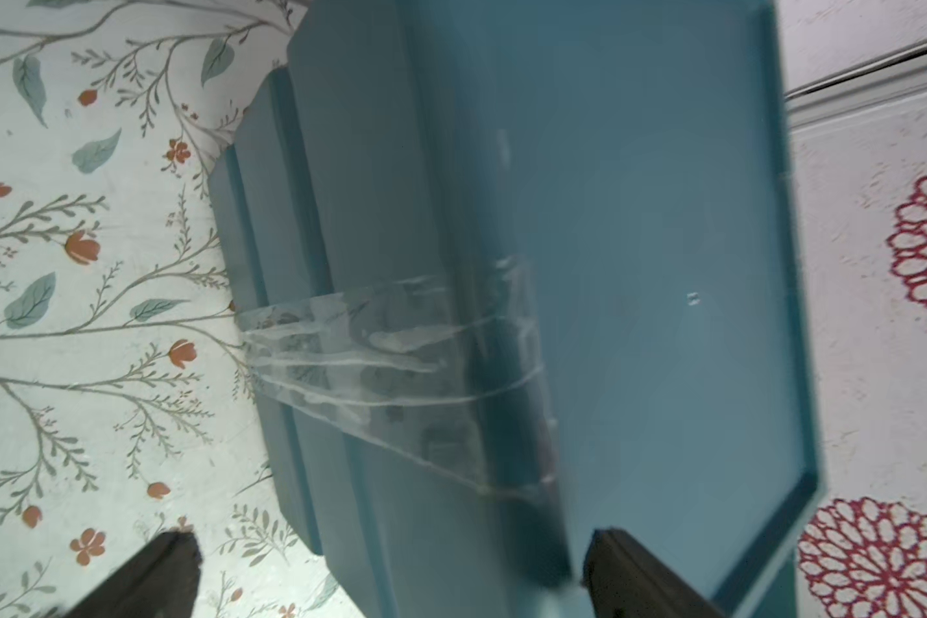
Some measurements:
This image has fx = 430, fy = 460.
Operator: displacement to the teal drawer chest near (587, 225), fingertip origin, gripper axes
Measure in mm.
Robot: About 47 millimetres right, 56 millimetres up and 45 millimetres forward.
